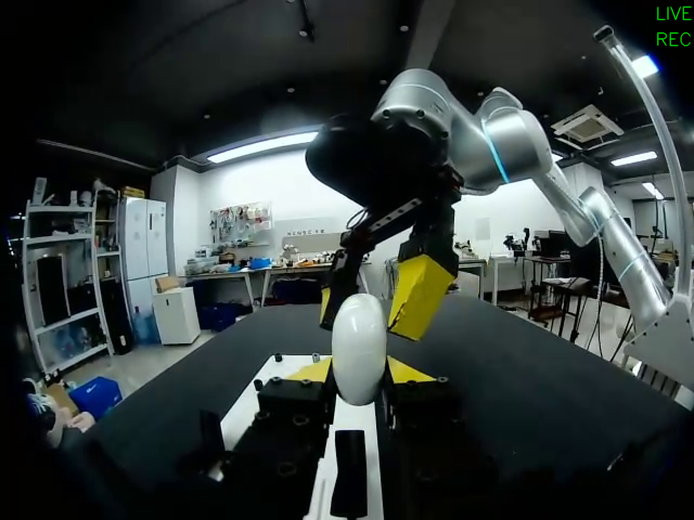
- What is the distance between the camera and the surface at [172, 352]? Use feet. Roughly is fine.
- 6 ft
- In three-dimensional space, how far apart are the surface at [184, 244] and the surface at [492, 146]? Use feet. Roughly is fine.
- 13 ft
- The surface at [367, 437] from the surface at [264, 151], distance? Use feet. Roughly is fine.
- 12 ft
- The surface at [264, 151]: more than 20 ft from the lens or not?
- No
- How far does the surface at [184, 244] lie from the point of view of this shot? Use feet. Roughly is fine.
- 9 ft
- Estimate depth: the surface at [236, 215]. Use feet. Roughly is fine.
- 10 ft
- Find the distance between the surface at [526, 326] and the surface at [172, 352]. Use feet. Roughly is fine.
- 9 ft
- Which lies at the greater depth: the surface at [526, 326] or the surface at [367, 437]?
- The surface at [526, 326]
